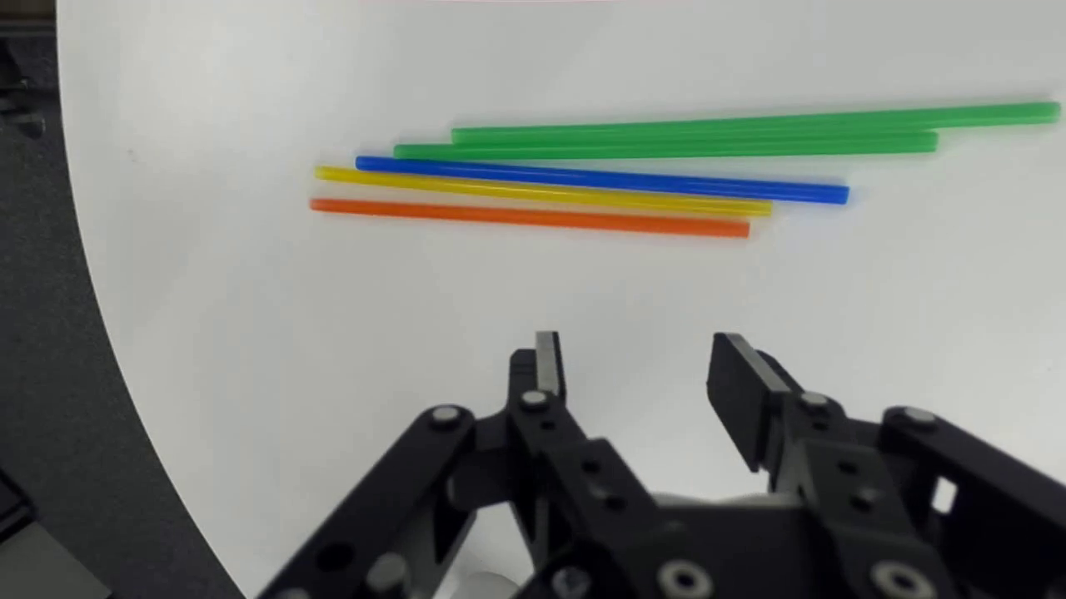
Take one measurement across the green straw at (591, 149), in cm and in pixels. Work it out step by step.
True size ≈ 25.3 cm
Opposite edges: (394, 154), (936, 141)
Size in pixels = √((936 - 394)² + (154 - 141)²) = 542 px
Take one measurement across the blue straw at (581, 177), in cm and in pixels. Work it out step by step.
True size ≈ 25.0 cm
Opposite edges: (356, 162), (847, 195)
Size in pixels = √((847 - 356)² + (195 - 162)²) = 492 px
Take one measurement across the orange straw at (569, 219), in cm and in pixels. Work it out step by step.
True size ≈ 25.3 cm
Opposite edges: (310, 206), (749, 229)
Size in pixels = √((749 - 310)² + (229 - 206)²) = 440 px
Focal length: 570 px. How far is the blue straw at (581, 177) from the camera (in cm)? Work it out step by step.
Distance from the camera = focal length × true size / size in pixels = 570 × 25.0 / 492 = 29.0 cm
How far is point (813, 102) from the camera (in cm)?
23.9
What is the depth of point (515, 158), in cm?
29.3
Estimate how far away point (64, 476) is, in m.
2.27
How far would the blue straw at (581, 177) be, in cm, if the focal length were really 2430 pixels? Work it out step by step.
Distance from the camera = focal length × true size / size in pixels = 2430 × 25.0 / 492 = 123.5 cm
